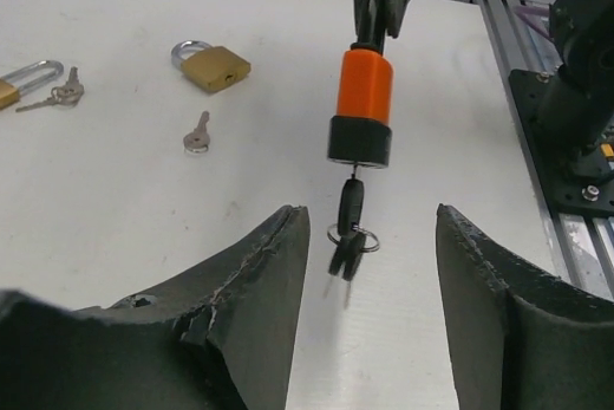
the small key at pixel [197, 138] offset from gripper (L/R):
Left by 13.8 cm.
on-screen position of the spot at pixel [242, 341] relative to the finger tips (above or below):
Below.
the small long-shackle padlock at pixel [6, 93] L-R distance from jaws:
Left by 28.1 cm.
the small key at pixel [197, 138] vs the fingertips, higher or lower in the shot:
Higher.
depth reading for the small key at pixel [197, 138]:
36.3 cm.
